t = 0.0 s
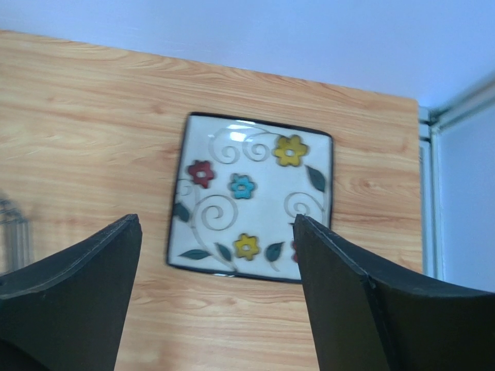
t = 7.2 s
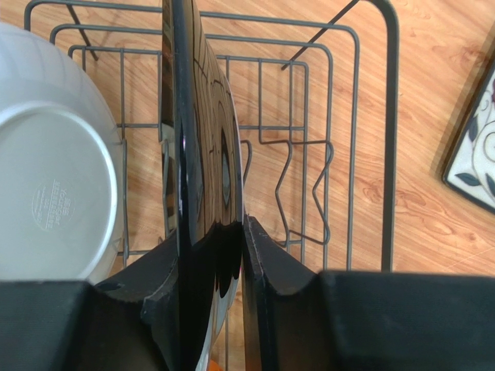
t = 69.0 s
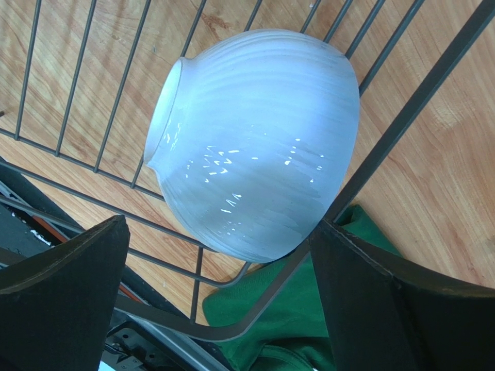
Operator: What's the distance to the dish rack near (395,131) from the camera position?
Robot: Maybe 13.9 centimetres.
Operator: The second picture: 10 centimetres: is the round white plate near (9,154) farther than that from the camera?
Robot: yes
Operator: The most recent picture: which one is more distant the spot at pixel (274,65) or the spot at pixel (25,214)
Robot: The spot at pixel (25,214), I'd say.
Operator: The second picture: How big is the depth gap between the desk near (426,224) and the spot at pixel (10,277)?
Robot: About 24.1 centimetres further away.
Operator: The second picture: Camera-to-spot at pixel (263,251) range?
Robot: 10.0 centimetres, roughly.
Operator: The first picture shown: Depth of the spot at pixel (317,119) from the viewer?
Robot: The camera is 50.8 centimetres from the spot at pixel (317,119).
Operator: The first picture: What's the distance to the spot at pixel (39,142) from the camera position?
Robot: Maybe 42.2 centimetres.
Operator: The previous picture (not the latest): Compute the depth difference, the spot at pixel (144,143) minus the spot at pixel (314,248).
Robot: That's about -6.0 centimetres.
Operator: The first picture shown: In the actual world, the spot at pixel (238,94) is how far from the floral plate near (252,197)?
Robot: About 15.9 centimetres, straight-line.
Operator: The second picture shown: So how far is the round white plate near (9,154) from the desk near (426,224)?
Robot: Approximately 40.8 centimetres.
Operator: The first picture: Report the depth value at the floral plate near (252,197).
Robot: Its depth is about 45.1 centimetres.
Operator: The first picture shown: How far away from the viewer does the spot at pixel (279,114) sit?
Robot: Roughly 49.8 centimetres from the viewpoint.
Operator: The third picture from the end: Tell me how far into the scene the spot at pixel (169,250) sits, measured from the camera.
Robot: 40.8 centimetres, roughly.
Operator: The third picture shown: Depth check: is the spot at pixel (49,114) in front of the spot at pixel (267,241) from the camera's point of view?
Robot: no
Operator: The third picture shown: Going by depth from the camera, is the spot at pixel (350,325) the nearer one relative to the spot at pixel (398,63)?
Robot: yes
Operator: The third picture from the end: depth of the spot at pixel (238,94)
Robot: Looks like 49.4 centimetres.
